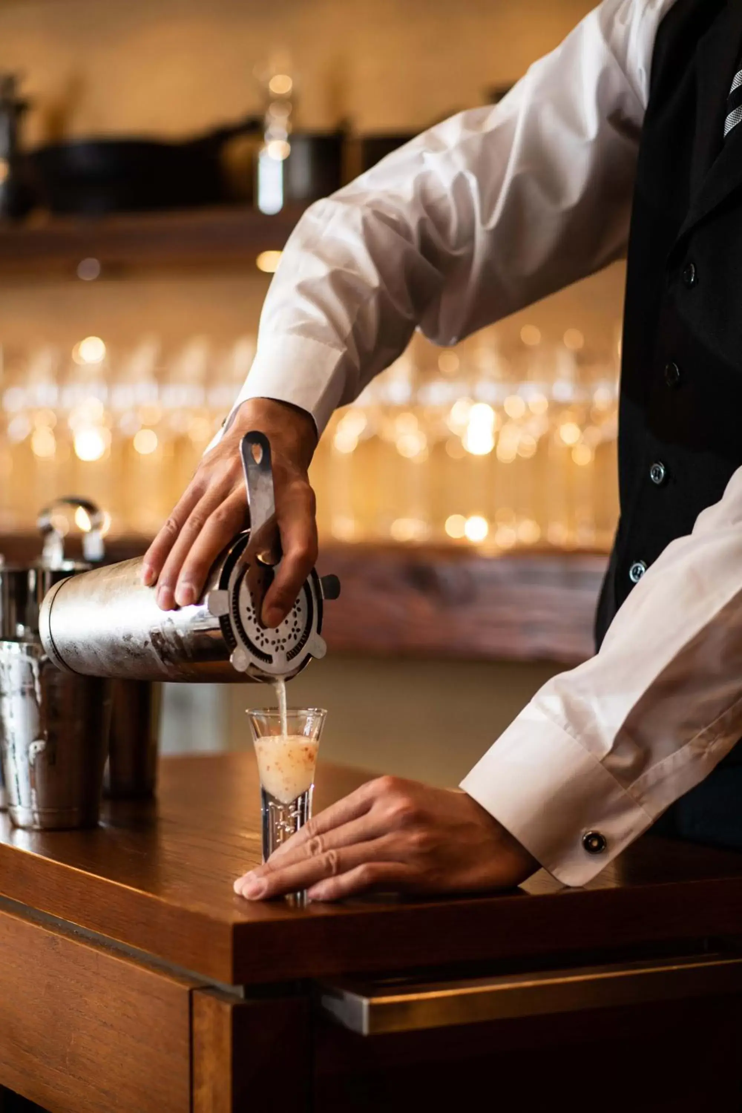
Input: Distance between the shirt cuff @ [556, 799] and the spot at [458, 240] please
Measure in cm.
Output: 65.7 centimetres.
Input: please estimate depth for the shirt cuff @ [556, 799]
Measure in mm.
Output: 1421 millimetres.
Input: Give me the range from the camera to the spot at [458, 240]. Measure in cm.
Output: 191.9 centimetres.
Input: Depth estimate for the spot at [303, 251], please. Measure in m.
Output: 1.831 metres.
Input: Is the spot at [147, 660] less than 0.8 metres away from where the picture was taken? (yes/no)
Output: No.
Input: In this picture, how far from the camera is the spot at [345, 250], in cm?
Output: 183.2 centimetres.
